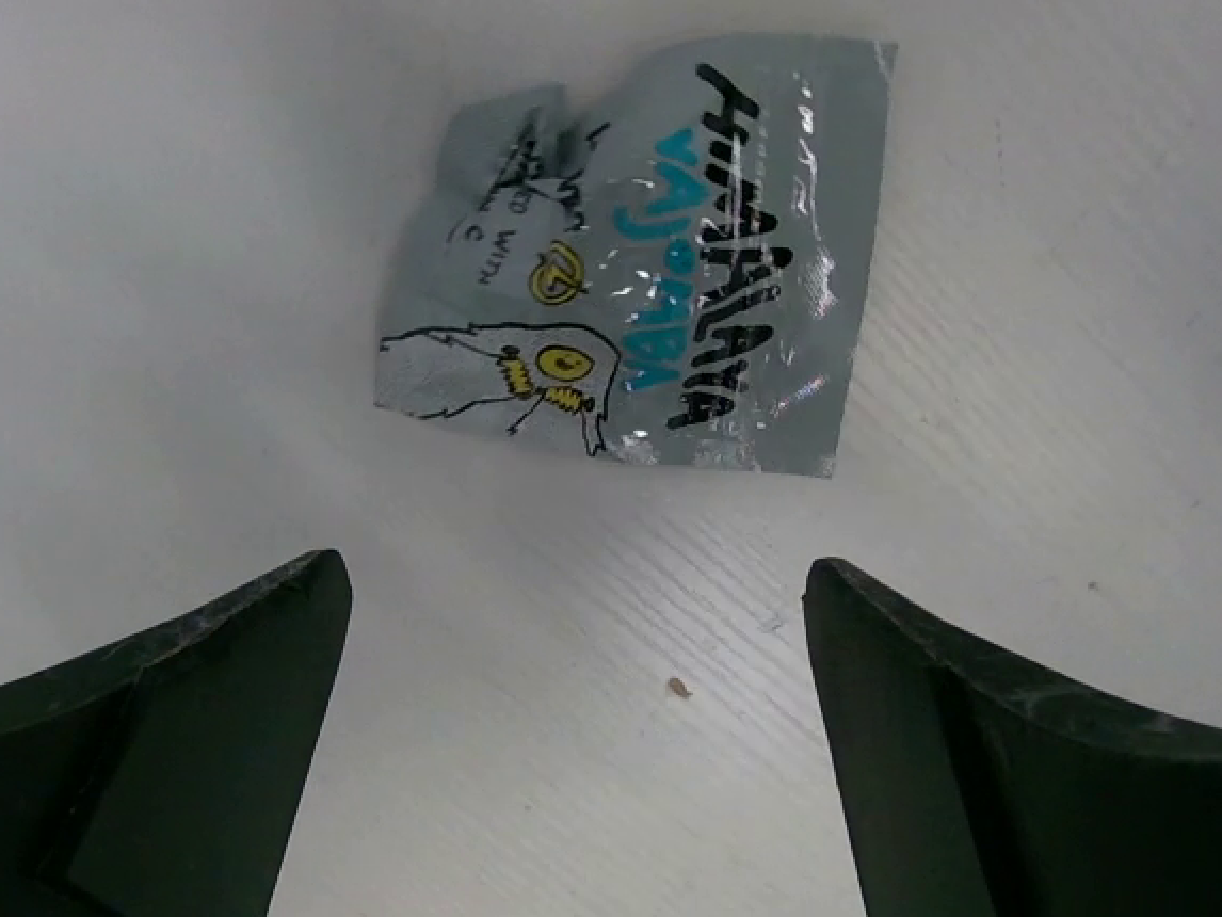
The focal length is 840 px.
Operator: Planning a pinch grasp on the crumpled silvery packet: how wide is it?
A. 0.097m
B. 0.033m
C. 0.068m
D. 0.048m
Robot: A
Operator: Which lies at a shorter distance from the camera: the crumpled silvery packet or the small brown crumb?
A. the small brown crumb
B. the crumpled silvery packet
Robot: B
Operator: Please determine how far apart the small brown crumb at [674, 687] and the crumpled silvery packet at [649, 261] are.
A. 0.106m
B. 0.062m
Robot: A
